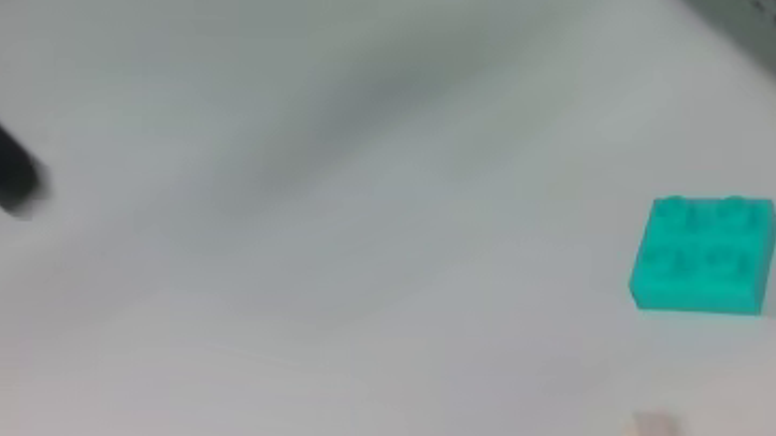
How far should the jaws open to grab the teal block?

Around 1.3 inches.

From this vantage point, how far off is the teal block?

Around 13.2 inches.

